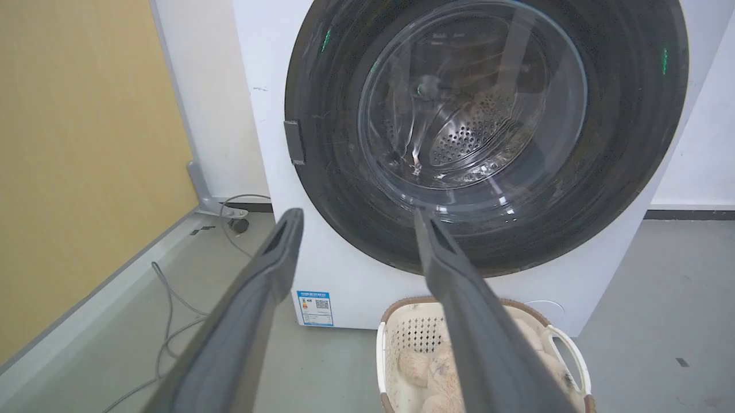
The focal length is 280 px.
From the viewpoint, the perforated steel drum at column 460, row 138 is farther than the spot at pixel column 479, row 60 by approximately 7cm.
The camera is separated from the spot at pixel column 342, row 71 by 36cm.
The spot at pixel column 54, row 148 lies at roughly 60cm from the camera.
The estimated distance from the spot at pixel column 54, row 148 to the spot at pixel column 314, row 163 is 67cm.
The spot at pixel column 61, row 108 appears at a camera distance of 61cm.
